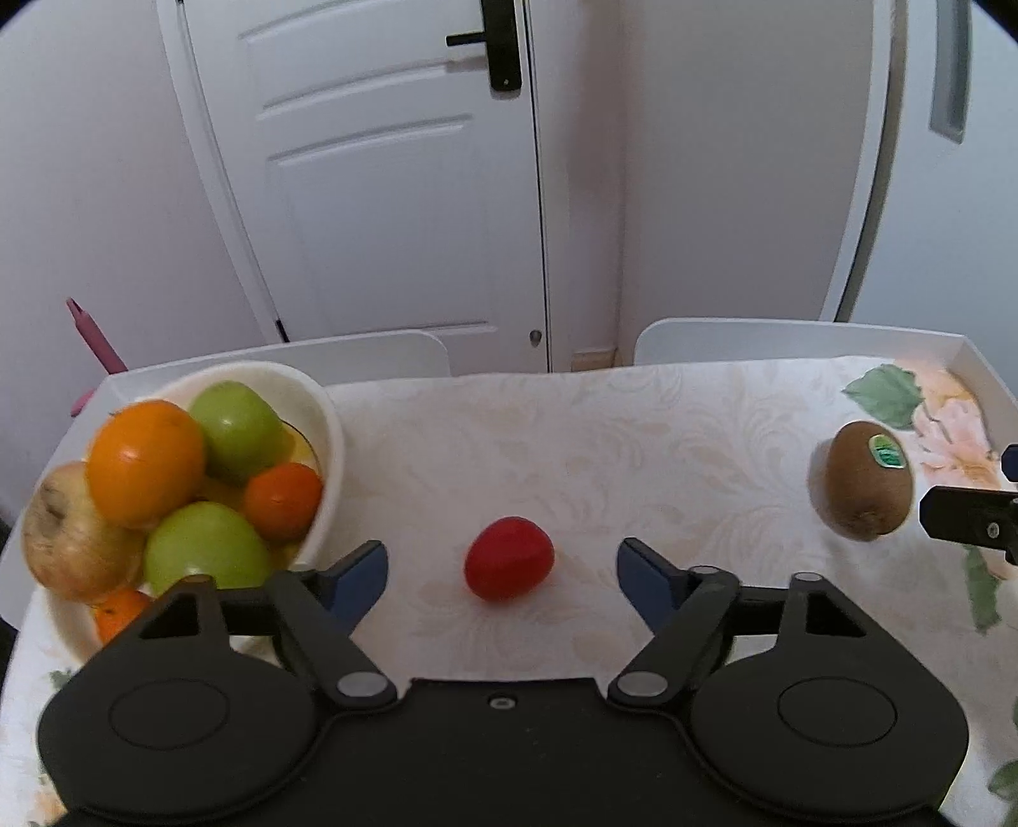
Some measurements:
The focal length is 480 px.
To slide the bowl at (319, 420) toward the centre of the photo, which side of it should I push, left or right? -> left
Panning which way, left or right, would bring the bowl at (319, 420) through the centre of the view before it exits? -> left
